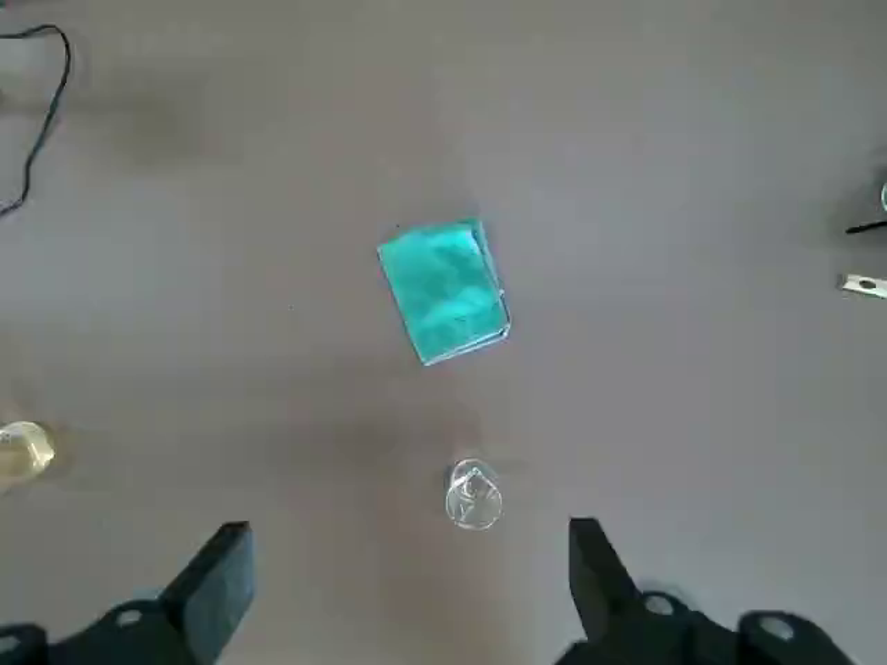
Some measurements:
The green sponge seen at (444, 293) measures 0.117 meters across.
